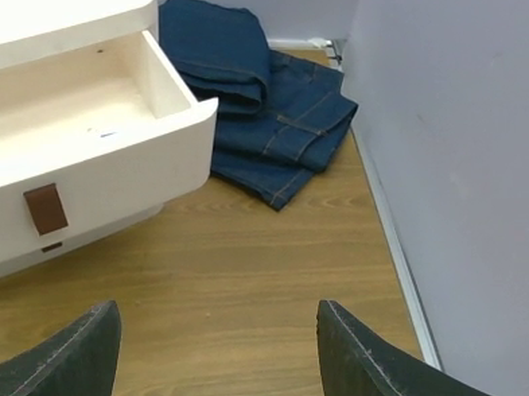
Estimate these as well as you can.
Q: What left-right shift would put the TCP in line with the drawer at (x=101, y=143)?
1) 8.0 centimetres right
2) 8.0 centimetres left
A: 2) 8.0 centimetres left
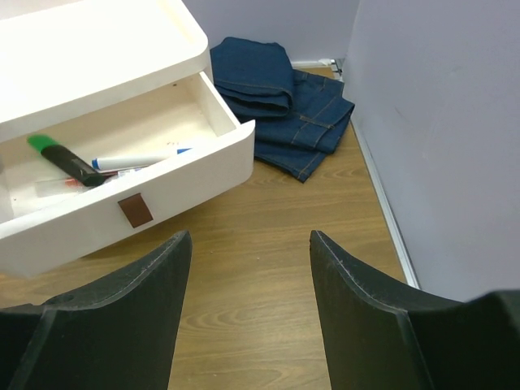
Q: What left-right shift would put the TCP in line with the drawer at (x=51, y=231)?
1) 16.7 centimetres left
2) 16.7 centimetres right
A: 1) 16.7 centimetres left
